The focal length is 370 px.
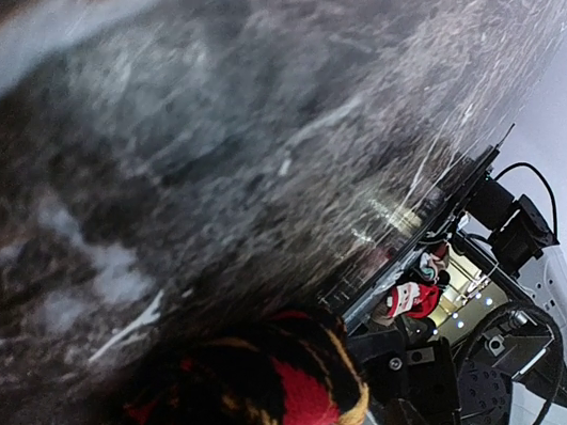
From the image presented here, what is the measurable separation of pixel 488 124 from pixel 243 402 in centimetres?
26.1

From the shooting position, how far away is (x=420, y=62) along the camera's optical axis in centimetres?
7.1

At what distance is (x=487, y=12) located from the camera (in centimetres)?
8.1

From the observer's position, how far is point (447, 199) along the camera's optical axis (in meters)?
0.373

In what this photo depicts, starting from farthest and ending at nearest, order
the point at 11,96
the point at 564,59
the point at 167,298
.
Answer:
the point at 564,59 > the point at 167,298 > the point at 11,96

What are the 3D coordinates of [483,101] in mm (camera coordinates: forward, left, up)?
(162, -101, 57)

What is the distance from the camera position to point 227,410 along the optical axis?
0.070m

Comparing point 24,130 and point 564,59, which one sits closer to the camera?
point 24,130

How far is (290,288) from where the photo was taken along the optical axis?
11.7 centimetres

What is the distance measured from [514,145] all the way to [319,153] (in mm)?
683

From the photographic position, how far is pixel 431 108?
10.0cm

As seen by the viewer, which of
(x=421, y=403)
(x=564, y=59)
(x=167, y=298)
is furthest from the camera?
(x=564, y=59)

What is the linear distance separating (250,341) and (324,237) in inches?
1.46

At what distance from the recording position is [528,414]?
0.239m

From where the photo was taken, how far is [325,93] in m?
0.054

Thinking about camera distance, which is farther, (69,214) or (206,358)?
(206,358)

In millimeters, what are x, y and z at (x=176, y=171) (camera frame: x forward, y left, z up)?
(41, 12, 5)

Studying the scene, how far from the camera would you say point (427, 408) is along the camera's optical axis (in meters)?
0.156

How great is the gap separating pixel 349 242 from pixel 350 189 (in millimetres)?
46

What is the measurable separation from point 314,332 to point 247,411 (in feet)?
0.131

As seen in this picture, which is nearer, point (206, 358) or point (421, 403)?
point (206, 358)

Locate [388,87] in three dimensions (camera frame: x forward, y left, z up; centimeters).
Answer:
(6.9, -2.1, 2.5)

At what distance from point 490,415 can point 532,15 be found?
289mm
